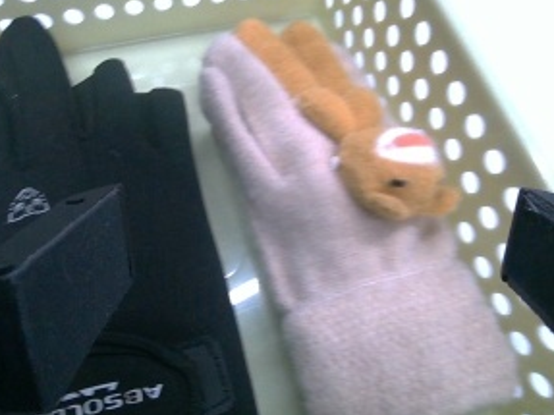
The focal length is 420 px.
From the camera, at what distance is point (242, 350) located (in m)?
0.14

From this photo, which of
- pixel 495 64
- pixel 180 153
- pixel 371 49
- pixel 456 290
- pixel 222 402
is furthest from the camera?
pixel 495 64

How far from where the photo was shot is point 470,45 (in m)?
0.15

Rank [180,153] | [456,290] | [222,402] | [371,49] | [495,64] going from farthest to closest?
[495,64], [371,49], [180,153], [456,290], [222,402]

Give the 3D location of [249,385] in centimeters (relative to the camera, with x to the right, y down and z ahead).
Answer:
(-0.9, 6.0, 14.1)

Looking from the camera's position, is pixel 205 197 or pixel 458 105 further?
pixel 205 197

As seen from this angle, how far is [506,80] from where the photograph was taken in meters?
0.25

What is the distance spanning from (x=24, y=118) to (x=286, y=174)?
0.11 m

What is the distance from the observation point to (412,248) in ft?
0.52

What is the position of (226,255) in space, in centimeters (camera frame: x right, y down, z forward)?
(-2.2, 2.1, 18.5)

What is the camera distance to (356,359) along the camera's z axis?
0.14 m

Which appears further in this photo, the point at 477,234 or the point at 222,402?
the point at 477,234

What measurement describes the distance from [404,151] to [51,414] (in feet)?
0.47

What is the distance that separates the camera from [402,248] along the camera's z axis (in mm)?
158

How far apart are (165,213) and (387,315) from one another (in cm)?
9.0

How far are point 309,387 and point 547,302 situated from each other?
9.1cm

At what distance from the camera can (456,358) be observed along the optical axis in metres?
0.14

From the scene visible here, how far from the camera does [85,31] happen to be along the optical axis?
0.713 ft

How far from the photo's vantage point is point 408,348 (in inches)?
5.67

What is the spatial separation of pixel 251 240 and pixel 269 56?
3.43 inches

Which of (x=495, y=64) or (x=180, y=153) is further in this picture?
(x=495, y=64)

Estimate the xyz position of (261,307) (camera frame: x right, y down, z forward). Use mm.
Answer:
(-6, 43, 177)

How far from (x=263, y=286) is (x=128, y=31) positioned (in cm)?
15.4
